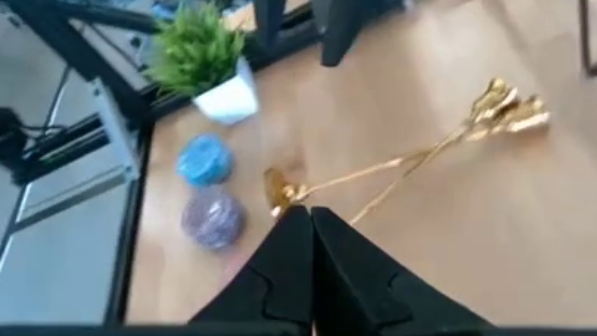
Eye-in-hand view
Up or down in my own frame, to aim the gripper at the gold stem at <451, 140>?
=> Down.
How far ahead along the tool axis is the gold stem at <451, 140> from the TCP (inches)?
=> Approx. 12.6 in.
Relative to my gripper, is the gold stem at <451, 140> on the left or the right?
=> Right.
